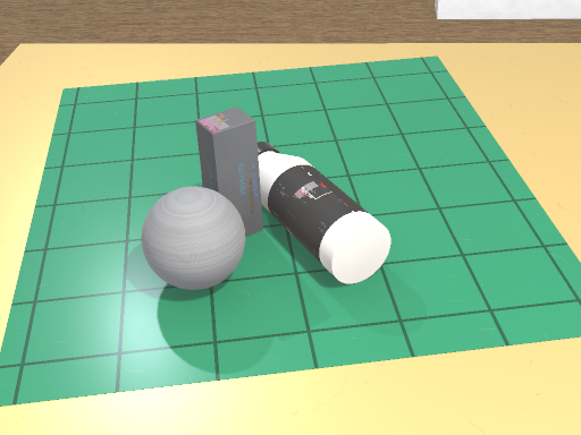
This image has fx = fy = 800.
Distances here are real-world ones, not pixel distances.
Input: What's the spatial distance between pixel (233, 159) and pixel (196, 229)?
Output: 6.8 cm
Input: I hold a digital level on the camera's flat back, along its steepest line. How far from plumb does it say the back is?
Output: 35°
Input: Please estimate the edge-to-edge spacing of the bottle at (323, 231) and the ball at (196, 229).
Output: 3.4 cm
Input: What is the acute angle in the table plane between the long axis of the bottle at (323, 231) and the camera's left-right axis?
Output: 60°
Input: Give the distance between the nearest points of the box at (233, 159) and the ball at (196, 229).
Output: 0.5 cm
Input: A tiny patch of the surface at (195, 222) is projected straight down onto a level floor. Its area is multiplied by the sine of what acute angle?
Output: 52°
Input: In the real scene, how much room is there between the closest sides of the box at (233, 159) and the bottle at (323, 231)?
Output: 0.4 cm
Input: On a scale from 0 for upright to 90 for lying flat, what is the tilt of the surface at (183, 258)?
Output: 14°
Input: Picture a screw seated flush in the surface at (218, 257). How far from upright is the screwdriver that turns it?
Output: 83°
